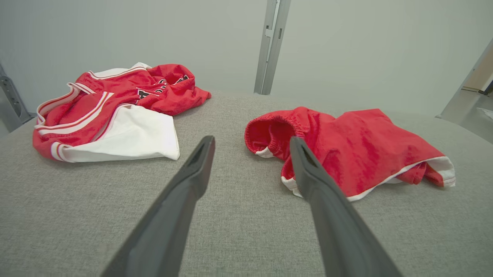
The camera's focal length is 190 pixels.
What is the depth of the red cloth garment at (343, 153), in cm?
25.6
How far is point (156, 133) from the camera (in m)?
0.26
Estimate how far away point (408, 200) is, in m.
0.24
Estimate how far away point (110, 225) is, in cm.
17.3
